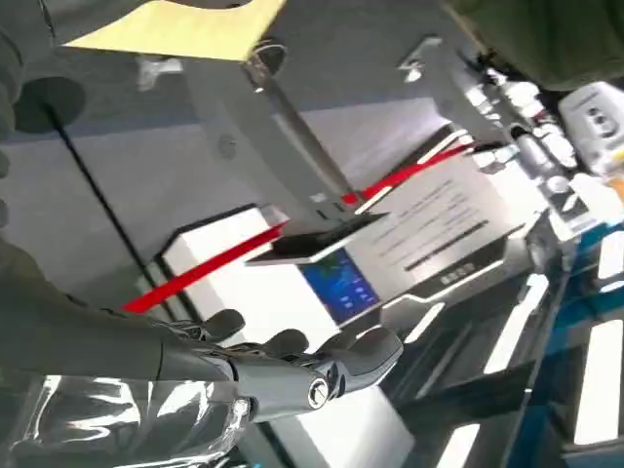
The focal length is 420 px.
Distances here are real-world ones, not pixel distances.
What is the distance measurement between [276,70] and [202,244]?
1848mm

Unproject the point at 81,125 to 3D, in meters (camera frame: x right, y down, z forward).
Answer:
(-0.967, -0.456, 1.717)

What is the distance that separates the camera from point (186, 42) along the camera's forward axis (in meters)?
0.543

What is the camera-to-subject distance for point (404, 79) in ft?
11.880

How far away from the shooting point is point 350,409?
3424 mm

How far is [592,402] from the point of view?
7.756 ft

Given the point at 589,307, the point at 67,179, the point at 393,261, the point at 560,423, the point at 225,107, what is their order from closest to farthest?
the point at 225,107
the point at 67,179
the point at 560,423
the point at 589,307
the point at 393,261

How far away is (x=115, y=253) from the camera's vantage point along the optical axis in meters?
3.077

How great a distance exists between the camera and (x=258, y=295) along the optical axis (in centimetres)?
357.9

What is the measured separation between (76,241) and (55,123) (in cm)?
119.2

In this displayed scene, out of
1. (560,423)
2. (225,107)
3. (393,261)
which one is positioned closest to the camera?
(225,107)

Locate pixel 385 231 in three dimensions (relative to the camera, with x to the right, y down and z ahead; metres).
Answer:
(1.194, -0.038, 6.937)

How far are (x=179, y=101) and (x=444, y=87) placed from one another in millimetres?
2075

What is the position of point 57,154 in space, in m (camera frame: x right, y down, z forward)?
(-1.113, -0.347, 1.780)

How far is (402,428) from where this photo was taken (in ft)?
11.702

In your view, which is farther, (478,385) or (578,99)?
(478,385)

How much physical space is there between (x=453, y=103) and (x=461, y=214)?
3.459m

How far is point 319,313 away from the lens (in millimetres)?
3779

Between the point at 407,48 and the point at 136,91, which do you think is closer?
the point at 136,91

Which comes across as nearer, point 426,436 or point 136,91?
point 136,91

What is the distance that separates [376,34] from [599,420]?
8.191ft

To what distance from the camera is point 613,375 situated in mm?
2482

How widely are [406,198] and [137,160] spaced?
16.783ft
